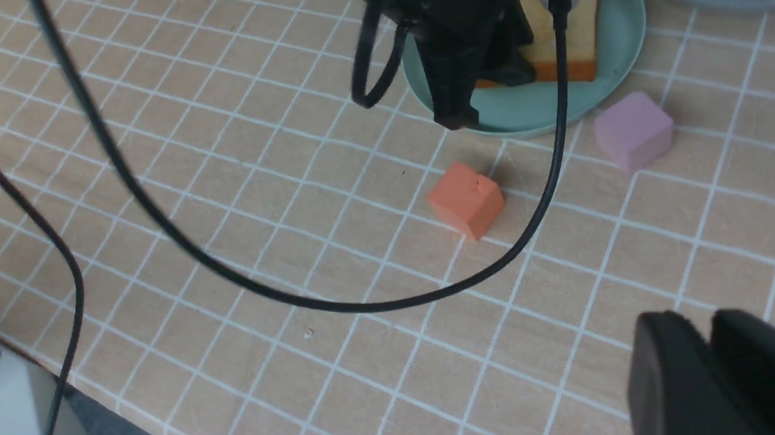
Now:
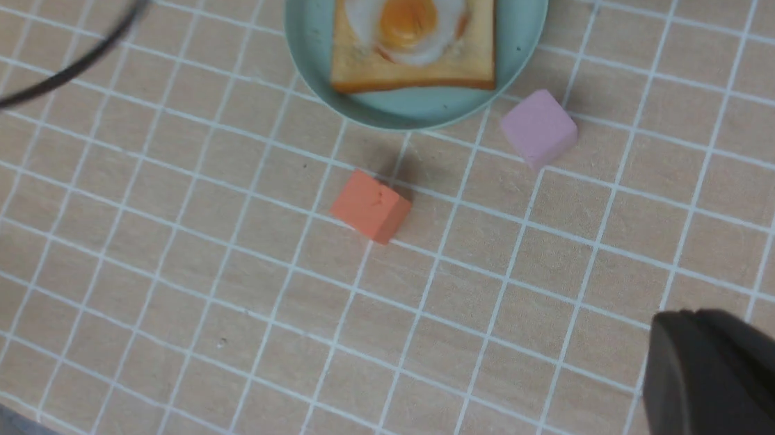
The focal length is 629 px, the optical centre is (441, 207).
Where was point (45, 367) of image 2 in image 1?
[132, 356]
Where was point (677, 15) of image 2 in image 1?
[763, 44]
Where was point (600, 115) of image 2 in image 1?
[694, 124]
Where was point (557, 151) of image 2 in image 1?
[652, 151]
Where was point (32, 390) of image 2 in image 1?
[116, 378]
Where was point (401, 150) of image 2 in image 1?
[496, 158]
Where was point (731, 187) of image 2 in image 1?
out of view
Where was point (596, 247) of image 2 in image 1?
[696, 244]
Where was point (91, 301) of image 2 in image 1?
[187, 293]
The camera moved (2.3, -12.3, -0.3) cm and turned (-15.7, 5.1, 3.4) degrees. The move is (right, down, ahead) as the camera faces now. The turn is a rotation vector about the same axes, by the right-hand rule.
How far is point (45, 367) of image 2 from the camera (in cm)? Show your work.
Match in image 1: (132, 356)
Lens distortion: small
Without the rotation = (132, 356) rotated by (15.7, -5.1, -3.4) degrees = (75, 204)
Disparity in y = 204 - 367 = -163 px
Pixels from centre = 204 - 207 = -3 px
Depth = (focal length * move down - pixels from centre * move ahead) / disparity = (629 * (-12.3) - (-3) * (-0.3)) / (-163) = (-7736.7 - 0.9) / (-163) = -7737.6 / (-163) = 47.5 cm
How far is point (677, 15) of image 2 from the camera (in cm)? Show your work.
Match in image 1: (763, 44)
Lens distortion: small
Without the rotation = (763, 44) rotated by (15.7, -5.1, -3.4) degrees = (713, -167)
Disparity in y = -167 - 15 = -182 px
Pixels from centre = -167 - 207 = -374 px
Depth = (focal length * move down - pixels from centre * move ahead) / disparity = (629 * (-12.3) - (-374) * (-0.3)) / (-182) = (-7736.7 - 112.2) / (-182) = -7848.9 / (-182) = 43.1 cm
